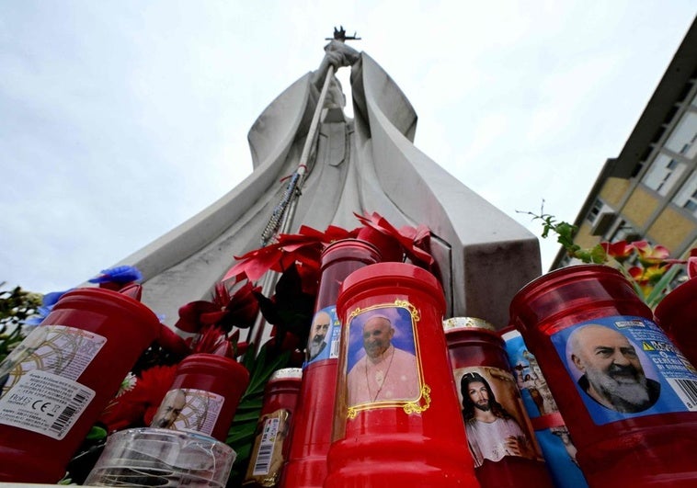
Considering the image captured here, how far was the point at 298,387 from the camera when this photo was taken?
469mm

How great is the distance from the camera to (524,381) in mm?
441

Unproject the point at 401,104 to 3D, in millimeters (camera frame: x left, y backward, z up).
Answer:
(-311, -2160, 822)

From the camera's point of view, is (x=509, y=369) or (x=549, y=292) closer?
(x=549, y=292)

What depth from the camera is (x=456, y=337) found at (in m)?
0.43

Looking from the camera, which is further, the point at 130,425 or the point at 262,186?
the point at 262,186

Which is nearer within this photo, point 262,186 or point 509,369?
point 509,369

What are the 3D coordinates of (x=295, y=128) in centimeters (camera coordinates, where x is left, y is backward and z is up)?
(28, -193, 61)

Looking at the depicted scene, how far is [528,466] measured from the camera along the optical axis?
339mm

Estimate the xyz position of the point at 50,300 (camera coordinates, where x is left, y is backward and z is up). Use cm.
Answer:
(44, -55, -8)

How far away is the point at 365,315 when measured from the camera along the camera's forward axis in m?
0.33

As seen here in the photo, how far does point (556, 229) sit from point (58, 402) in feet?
2.25

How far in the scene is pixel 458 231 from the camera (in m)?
0.54

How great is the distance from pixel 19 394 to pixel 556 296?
19.4 inches

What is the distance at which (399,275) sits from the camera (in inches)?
13.8

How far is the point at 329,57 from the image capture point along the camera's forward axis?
7.54 feet

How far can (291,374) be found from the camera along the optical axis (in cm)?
48

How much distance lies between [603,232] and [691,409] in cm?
853

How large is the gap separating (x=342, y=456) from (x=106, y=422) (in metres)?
0.40

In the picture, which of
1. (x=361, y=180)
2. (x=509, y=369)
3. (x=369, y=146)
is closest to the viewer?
(x=509, y=369)

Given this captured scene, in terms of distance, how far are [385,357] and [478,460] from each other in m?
0.14

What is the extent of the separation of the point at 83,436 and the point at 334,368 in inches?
9.5

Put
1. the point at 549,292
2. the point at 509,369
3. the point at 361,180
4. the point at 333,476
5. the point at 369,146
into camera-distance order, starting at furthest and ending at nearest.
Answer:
the point at 369,146 > the point at 361,180 > the point at 509,369 > the point at 549,292 > the point at 333,476
